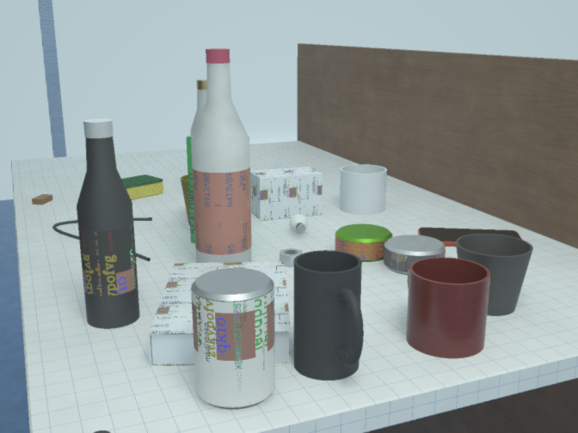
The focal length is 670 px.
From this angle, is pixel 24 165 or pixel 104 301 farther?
pixel 24 165

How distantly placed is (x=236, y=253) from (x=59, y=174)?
81.4 cm

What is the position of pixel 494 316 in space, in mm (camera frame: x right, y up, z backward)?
(242, -118, -788)

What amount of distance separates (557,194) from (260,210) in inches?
19.21

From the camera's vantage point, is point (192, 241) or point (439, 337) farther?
point (192, 241)

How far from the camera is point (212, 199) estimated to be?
0.862 m

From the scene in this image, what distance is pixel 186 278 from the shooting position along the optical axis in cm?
81.2

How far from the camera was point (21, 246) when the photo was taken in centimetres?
104.2

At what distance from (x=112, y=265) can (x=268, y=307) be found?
0.235 m

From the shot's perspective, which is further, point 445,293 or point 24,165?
point 24,165

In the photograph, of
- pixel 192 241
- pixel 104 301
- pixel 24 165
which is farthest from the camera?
pixel 24 165

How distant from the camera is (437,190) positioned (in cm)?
135.8

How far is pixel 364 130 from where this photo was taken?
1.616 m

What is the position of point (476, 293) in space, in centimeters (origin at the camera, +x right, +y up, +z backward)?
(18.8, -7.7, -67.4)

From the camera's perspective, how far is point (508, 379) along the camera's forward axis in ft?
2.188

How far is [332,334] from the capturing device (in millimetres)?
634

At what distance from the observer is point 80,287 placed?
88.1cm

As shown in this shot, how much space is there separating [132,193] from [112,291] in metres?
0.592

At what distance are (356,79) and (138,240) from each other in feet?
2.548

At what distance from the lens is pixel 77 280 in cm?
90.5

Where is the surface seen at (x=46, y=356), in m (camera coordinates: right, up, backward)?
(-0.250, -0.145, -0.698)

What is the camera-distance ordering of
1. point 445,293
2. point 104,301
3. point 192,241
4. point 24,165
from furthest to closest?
point 24,165 → point 192,241 → point 104,301 → point 445,293

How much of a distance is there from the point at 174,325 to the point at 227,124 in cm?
28.2
